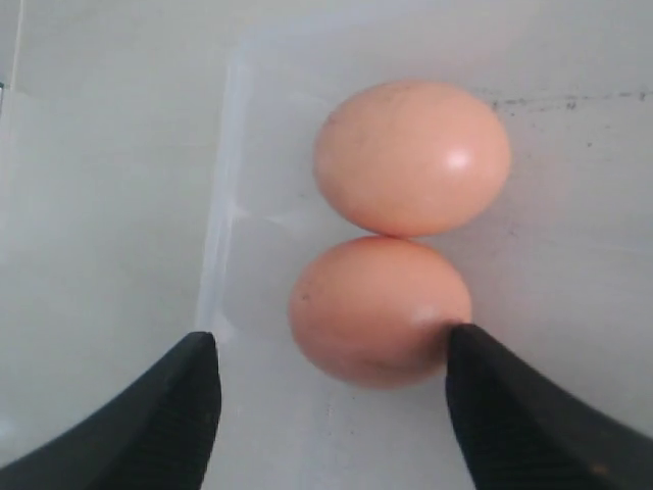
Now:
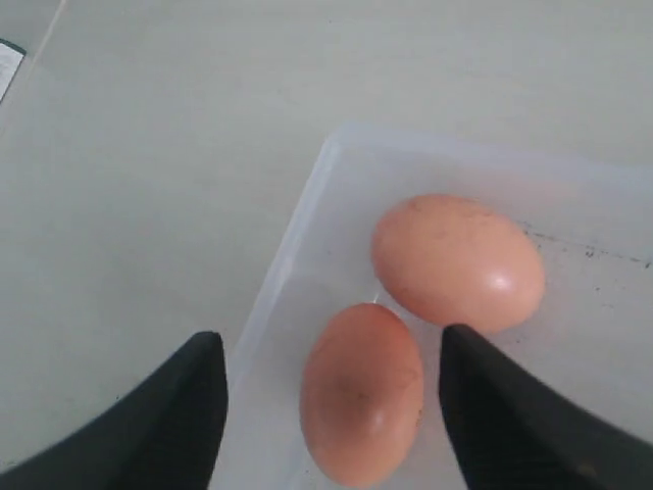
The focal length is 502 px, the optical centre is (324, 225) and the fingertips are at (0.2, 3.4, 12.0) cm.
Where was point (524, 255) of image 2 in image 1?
[467, 120]
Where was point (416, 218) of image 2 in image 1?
[335, 131]
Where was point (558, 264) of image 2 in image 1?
[537, 129]
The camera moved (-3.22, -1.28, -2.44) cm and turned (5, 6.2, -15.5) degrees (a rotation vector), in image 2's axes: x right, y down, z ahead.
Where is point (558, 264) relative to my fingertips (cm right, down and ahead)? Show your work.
In image 1: (537, 129)
Lens distortion: small
Without the rotation = (537, 129) rotated by (-5, -6.2, 15.5) degrees = (486, 226)
Shift in x = 486 - 558 = -72 px
Pixels from centre = 486 - 324 = 162 px
Depth = (focal length × move right - pixels from centre × move ahead) / shift = (502 × (-3.22) - 162 × (-2.44)) / (-72) = (-1616.44 - (-395.28)) / (-72) = -1221.16 / (-72) = 17.0 cm
Right of the camera = (x - centre x) × depth / focal length = (558 - 324) × 17.0 / 502 = 7.9 cm
Down from the camera = (y - centre y) × depth / focal length = (264 - 225) × 17.0 / 502 = 1.3 cm
From the fingertips = (right, down, depth) - fingertips = (7.9, 1.3, 17.0) - (0.2, 3.4, 12.0) = (7.7, -2.1, 5.0) cm
Between the fingers? no
